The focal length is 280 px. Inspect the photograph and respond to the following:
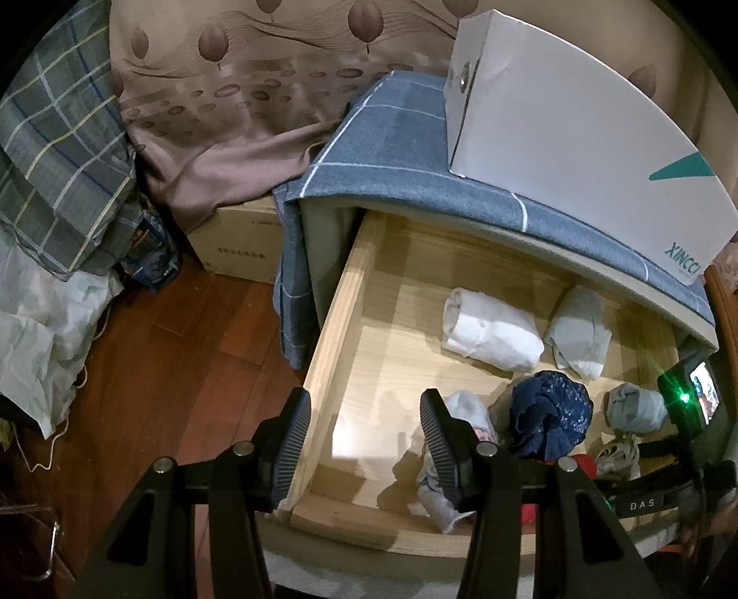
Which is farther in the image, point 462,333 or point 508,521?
point 462,333

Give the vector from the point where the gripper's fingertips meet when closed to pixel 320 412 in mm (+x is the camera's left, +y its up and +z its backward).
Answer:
(25, -18, -22)

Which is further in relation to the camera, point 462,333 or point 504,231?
point 462,333

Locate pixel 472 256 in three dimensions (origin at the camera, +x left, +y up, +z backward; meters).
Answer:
(-0.123, 0.071, -0.306)

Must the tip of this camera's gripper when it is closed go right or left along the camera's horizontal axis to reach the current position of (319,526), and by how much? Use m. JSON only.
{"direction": "left", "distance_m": 0.023}

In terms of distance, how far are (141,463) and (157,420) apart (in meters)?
0.117

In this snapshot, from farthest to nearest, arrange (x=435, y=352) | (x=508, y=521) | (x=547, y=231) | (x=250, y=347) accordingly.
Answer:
(x=250, y=347), (x=435, y=352), (x=547, y=231), (x=508, y=521)

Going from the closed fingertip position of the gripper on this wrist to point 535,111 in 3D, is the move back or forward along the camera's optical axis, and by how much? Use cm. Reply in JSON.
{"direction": "back", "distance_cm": 2.8}

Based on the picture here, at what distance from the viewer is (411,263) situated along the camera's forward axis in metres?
0.295

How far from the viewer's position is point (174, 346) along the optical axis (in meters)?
0.553

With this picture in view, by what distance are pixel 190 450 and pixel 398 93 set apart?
26.60 inches

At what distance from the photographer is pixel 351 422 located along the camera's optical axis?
0.216 meters

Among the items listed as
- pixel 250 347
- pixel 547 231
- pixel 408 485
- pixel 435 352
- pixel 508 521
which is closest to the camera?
pixel 508 521

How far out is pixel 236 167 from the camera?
0.447 meters

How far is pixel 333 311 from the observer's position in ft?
0.594

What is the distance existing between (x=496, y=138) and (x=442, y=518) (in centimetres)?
21.7

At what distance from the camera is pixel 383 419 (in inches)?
8.63

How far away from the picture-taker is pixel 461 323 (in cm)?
21.9

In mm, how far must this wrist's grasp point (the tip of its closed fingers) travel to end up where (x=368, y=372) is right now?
108

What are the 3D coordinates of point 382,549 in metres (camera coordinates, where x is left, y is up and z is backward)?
(-0.009, -0.124, -0.114)

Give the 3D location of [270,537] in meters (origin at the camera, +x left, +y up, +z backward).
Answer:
(0.048, -0.110, -0.105)

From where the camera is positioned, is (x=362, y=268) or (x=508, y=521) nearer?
(x=508, y=521)

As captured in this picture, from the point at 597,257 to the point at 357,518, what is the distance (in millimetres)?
219

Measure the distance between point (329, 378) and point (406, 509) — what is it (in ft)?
0.419

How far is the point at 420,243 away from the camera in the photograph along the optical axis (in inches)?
12.17

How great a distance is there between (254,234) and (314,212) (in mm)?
377

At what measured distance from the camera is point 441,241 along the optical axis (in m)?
0.308
